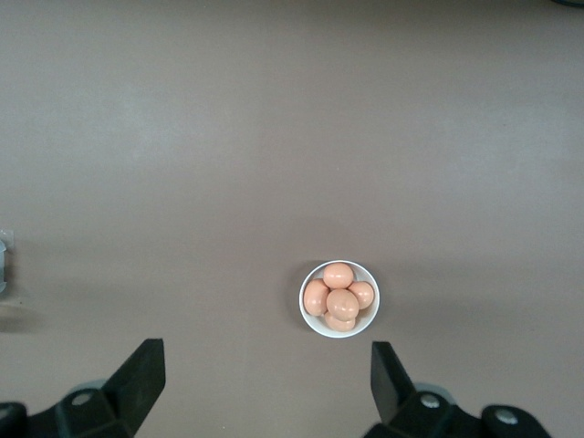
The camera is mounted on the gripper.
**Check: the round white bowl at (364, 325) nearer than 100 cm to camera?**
yes

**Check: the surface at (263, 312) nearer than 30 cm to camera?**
no

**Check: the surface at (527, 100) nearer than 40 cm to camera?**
no

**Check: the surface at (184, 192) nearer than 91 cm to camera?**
yes

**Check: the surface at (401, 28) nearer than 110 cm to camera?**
yes

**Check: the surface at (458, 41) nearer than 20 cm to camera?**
no

